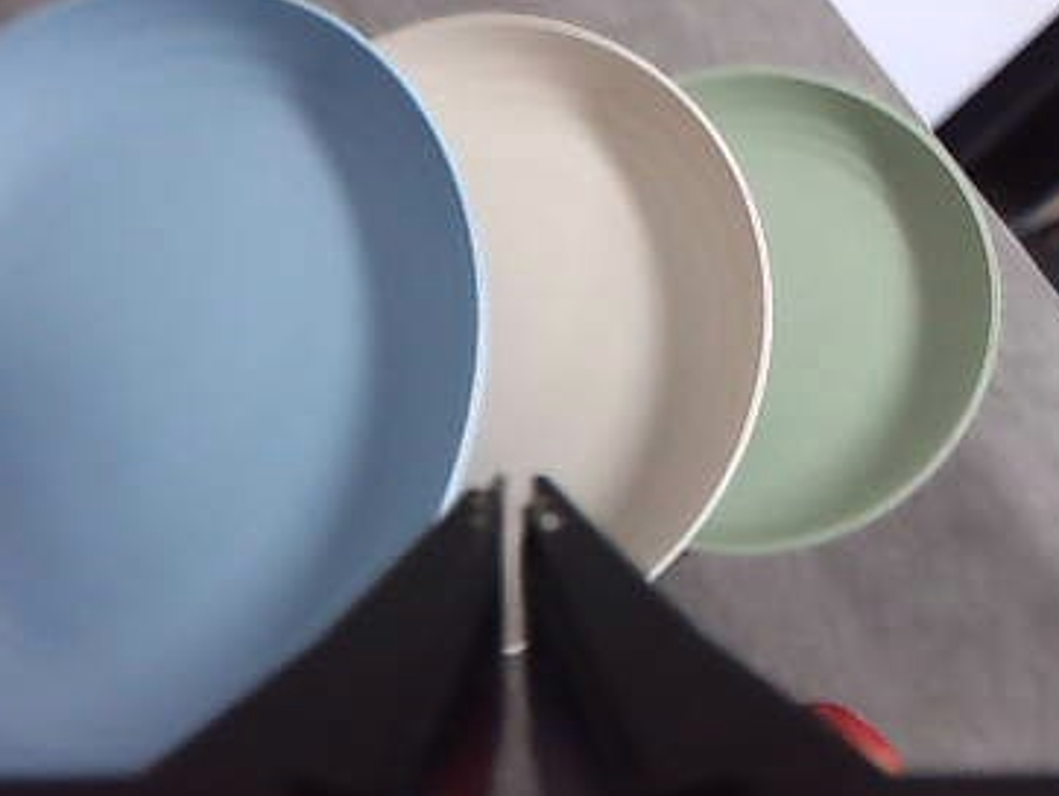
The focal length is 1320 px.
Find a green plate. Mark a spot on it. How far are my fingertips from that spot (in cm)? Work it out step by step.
Where the fingertips would meet: at (512, 521), depth ~ 13.3 cm
Green plate: at (884, 273), depth ~ 52.6 cm
Forward = object depth - fingertip depth = 52.6 - 13.3 = 39.3 cm
Right of the fingertips ~ 14.7 cm
Down from the fingertips ~ -1.9 cm
Straight-line distance = sqrt(forward**2 + right**2 + down**2) = sqrt(39.3**2 + 14.7**2 + (-1.9)**2) = 42.0 cm
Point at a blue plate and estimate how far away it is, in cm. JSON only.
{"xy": [162, 235], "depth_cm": 36.2}
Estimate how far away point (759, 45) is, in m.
0.98
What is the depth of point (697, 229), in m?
0.39
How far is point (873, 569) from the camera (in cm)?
63.7
